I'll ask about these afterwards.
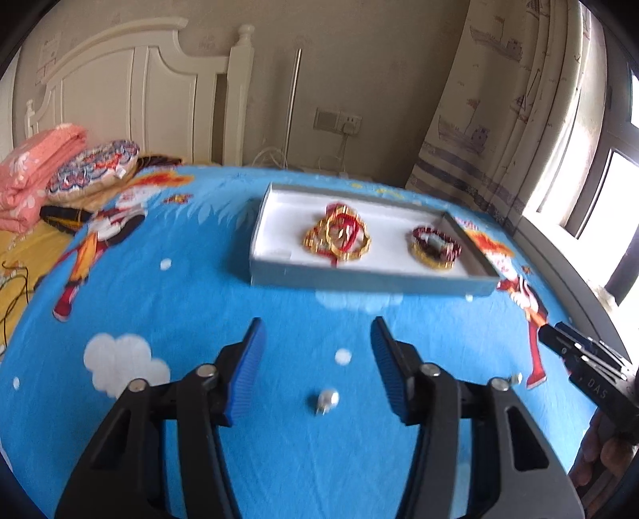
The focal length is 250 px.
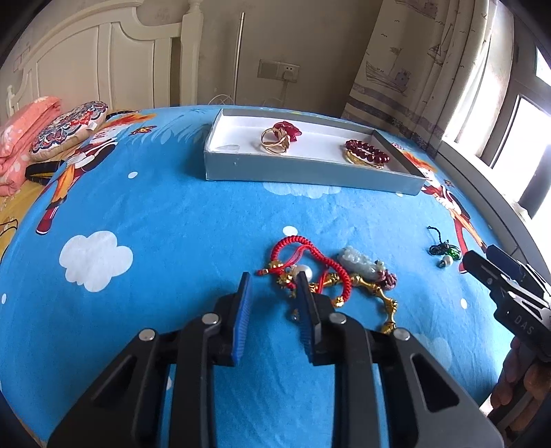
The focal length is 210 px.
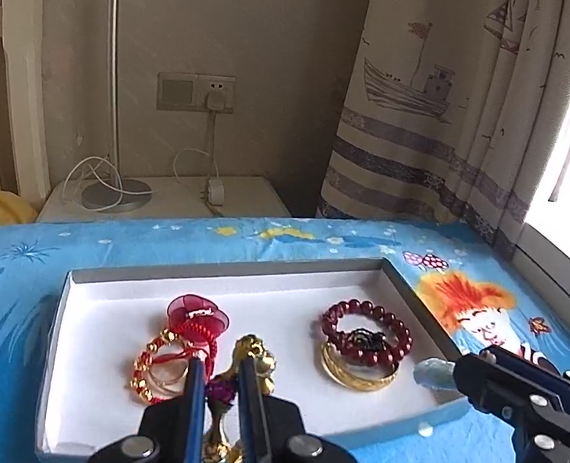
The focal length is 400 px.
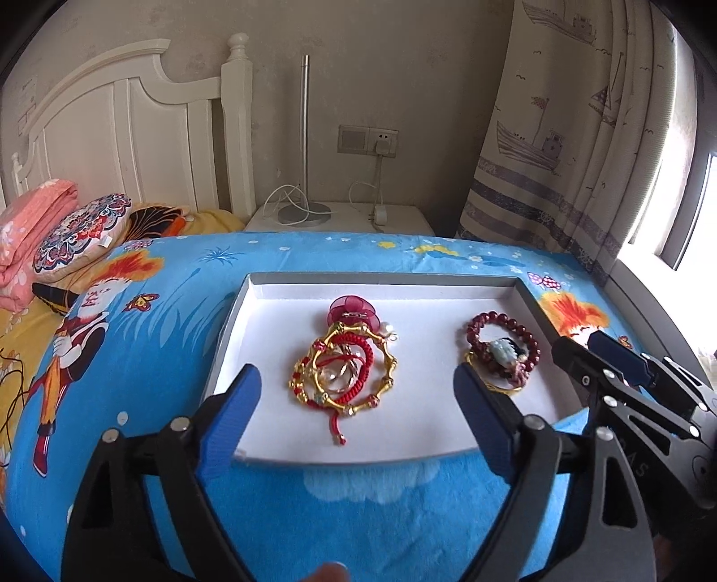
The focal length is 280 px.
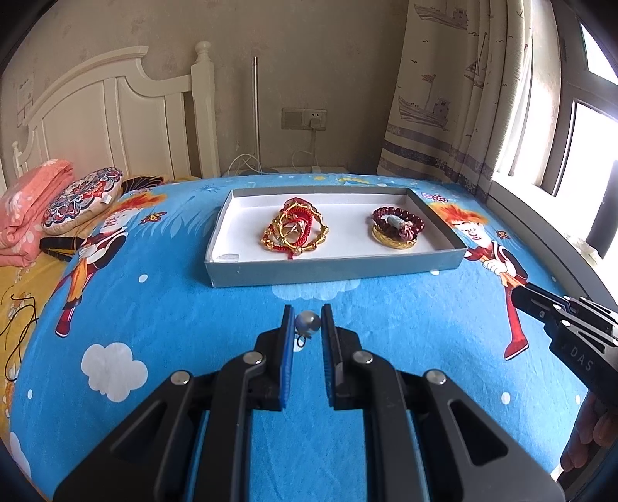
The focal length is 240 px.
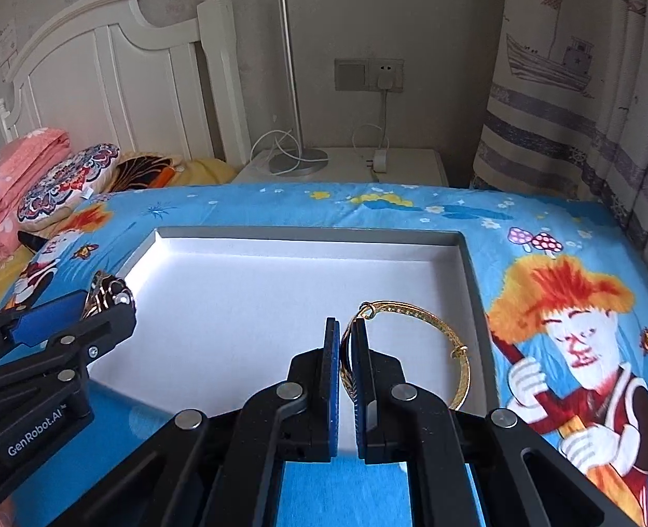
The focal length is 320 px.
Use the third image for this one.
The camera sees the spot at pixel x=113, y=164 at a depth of seventy-nine centimetres.
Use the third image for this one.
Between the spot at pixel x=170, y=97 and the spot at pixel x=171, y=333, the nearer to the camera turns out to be the spot at pixel x=171, y=333.
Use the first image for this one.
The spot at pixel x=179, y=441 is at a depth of four centimetres.
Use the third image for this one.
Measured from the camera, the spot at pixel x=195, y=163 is ninety-four centimetres away.
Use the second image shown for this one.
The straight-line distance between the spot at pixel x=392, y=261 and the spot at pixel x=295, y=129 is twenty-three centimetres.
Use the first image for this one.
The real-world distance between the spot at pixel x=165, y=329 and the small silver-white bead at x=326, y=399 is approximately fourteen centimetres.
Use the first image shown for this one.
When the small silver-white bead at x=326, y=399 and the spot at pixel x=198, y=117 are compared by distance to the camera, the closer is the small silver-white bead at x=326, y=399.
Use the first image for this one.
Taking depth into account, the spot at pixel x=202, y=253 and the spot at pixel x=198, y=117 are eighty centimetres apart.
